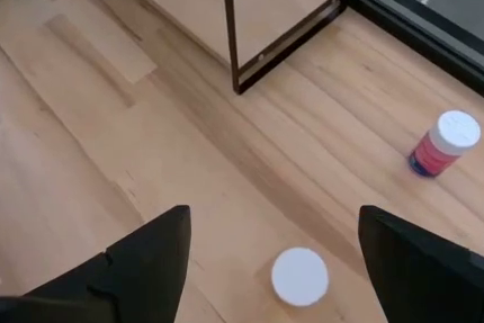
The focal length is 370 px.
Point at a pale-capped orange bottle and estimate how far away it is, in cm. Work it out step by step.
Location: (298, 274)
Endpoints: (299, 247), (299, 306)
Size in pixels = 306 - 247 = 59 px
Real size ≈ 4.6 cm
Depth = focal length * real size / size in pixels = 370 * 4.6 / 59 = 28.8 cm
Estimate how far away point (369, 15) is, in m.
0.490
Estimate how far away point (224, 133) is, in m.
0.427
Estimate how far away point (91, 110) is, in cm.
44.7
